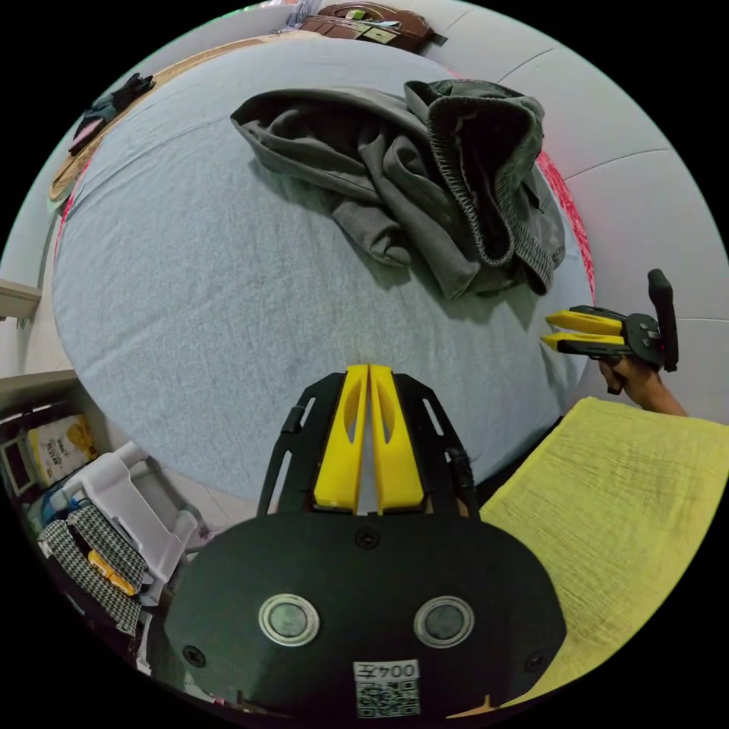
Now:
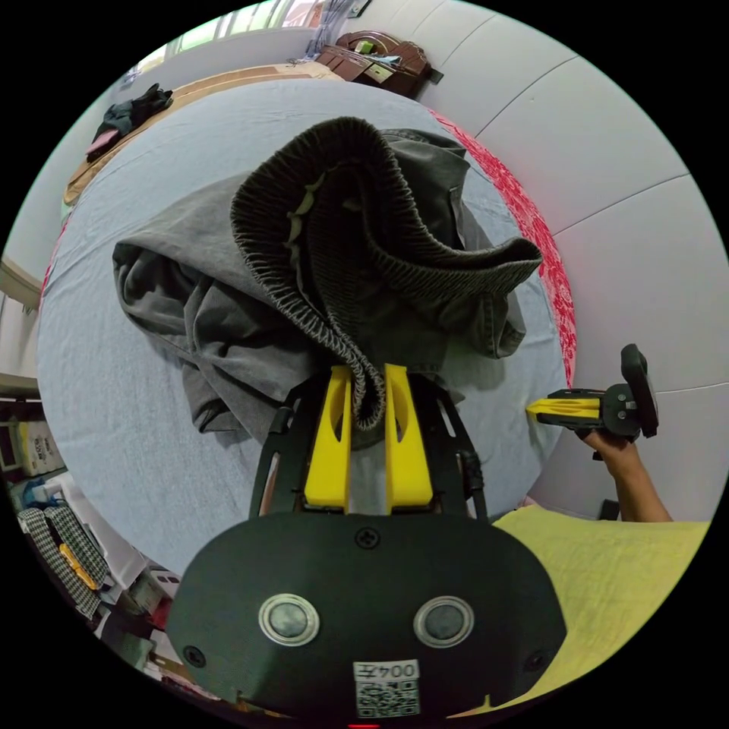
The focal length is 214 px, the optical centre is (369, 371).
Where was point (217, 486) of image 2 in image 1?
[374, 338]
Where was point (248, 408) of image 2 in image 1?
[436, 233]
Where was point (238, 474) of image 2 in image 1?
[398, 321]
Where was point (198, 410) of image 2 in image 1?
[379, 235]
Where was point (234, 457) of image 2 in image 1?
[394, 302]
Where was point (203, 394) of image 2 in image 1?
[381, 222]
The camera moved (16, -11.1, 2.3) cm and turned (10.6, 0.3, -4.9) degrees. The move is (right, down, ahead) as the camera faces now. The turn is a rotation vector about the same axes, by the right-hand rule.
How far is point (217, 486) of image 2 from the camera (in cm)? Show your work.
Match in image 1: (374, 338)
Lens distortion: too large to triangulate
Estimated depth ~ 16.8 cm
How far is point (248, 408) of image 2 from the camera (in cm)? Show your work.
Match in image 1: (436, 233)
Lens distortion: too large to triangulate
Estimated depth ~ 15.1 cm
